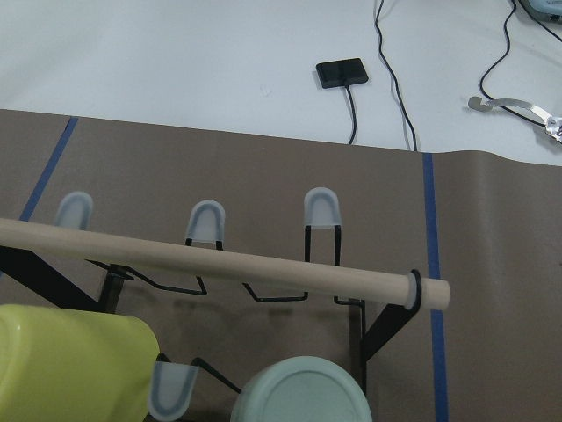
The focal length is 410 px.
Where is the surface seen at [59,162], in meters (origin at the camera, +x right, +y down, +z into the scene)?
(-0.241, -0.055, 0.442)

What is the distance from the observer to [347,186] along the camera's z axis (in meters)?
0.425

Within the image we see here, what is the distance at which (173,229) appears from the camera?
0.401m

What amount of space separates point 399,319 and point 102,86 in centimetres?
60.4

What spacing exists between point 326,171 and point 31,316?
306mm

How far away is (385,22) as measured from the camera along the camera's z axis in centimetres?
71.6

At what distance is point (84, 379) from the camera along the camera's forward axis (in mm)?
202

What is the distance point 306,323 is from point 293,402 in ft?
0.568

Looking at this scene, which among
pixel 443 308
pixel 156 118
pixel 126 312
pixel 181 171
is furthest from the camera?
pixel 156 118

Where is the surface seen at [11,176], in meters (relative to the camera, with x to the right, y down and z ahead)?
(-0.286, -0.039, 0.432)

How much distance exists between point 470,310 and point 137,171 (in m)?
0.354

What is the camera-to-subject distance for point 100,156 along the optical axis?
0.446 metres

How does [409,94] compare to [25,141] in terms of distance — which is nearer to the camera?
[25,141]

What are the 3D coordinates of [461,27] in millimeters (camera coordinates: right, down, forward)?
(315, -323, 710)

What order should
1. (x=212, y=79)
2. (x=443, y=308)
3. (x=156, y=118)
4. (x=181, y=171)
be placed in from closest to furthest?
(x=443, y=308)
(x=181, y=171)
(x=156, y=118)
(x=212, y=79)

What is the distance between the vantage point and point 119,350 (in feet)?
0.734

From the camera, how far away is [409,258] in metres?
0.385

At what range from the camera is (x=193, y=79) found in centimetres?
64.7

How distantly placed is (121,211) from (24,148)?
14.8 cm

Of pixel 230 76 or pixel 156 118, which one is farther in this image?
pixel 230 76

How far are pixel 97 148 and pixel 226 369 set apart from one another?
11.03 inches

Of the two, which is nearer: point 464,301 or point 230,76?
point 464,301

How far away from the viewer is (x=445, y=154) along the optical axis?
0.441 meters
